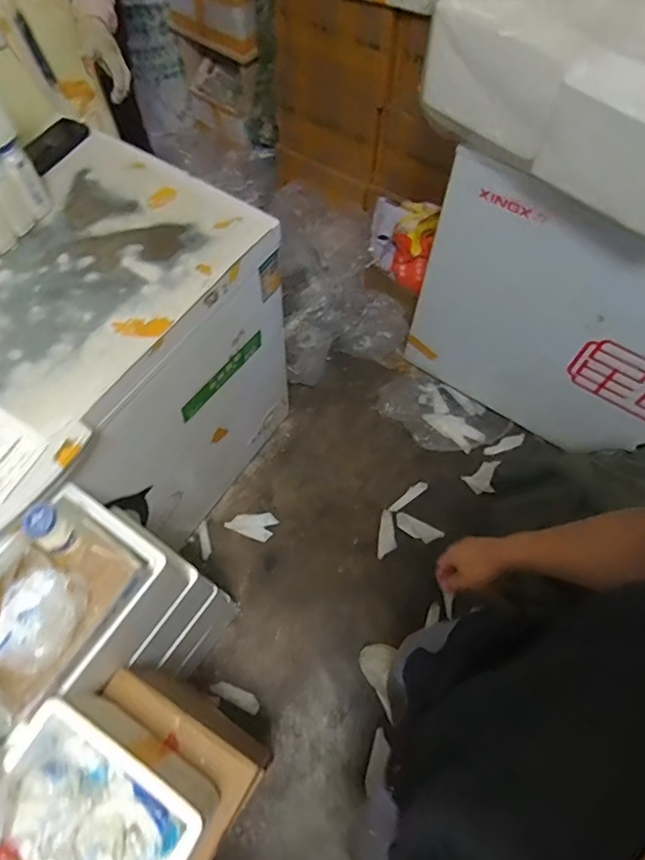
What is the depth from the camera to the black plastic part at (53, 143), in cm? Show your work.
Opposite edges: (34, 168), (85, 124)
Physical span parallel to the image plane ≈ 14.2 cm
Span in pixels = √((85 − 34)² + (168 − 124)²) = 67 px
Focal length ≈ 530 px
Distance = focal length × physical span ÷ span in pixels = 530 × 14.2 ÷ 67 = 112.3 cm
